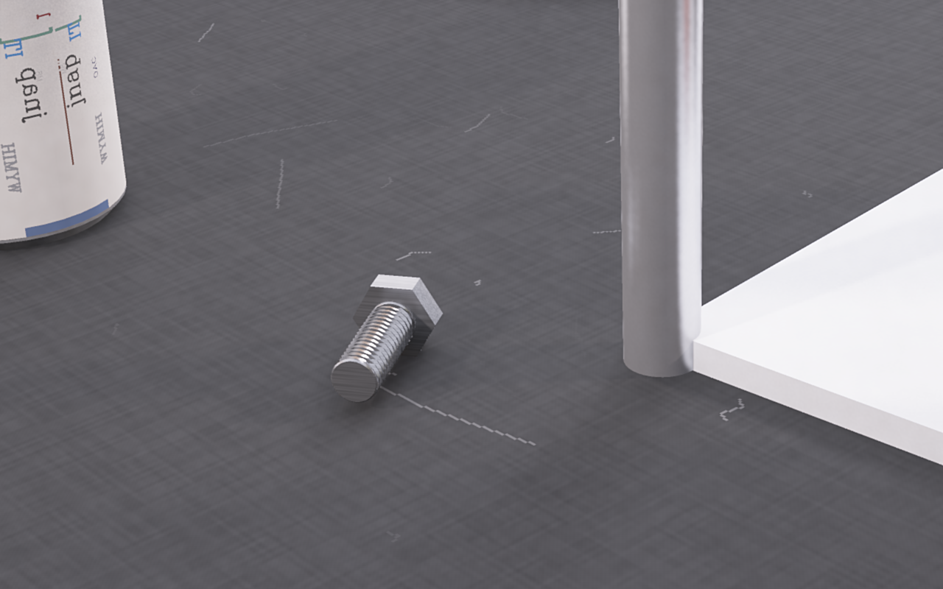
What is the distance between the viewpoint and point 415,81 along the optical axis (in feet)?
2.238

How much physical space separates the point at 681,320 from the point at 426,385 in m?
0.064

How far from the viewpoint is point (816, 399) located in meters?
0.467

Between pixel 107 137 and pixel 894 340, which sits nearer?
pixel 894 340

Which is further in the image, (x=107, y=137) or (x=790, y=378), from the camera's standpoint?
(x=107, y=137)

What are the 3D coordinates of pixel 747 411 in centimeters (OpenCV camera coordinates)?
(6.5, 2.7, 47.3)

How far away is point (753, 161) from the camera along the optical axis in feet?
1.990

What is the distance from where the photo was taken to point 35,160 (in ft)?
1.839

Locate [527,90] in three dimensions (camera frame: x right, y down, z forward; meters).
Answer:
(0.019, -0.068, 0.669)

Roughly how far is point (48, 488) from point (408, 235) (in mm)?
151

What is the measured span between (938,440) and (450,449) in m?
0.109

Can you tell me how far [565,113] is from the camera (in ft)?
2.129

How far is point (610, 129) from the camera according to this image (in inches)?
25.01

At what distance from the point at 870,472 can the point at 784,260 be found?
94 millimetres

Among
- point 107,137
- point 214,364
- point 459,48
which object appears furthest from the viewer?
point 459,48

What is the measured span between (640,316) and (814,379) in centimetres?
4.5

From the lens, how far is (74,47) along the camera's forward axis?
558mm

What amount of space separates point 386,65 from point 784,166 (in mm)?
160

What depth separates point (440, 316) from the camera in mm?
503

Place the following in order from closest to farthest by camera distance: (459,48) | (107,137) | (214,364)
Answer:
(214,364), (107,137), (459,48)

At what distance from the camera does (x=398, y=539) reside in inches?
16.95

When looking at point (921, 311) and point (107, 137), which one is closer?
point (921, 311)

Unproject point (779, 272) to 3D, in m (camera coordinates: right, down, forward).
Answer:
(0.079, -0.006, 0.519)
